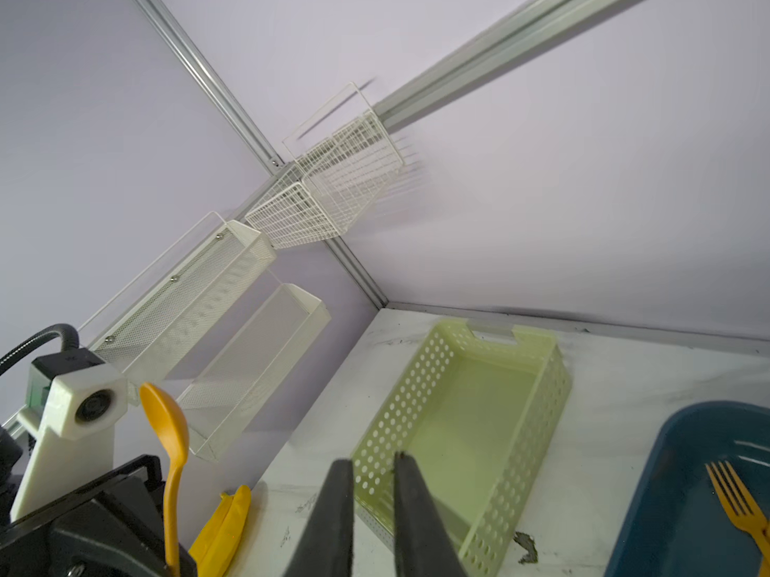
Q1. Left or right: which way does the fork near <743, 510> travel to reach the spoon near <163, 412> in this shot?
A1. left

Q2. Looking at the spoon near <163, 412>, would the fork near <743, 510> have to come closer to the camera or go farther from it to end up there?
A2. closer

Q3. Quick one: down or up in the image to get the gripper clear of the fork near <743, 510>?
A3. up

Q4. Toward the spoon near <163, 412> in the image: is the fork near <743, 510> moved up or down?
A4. up

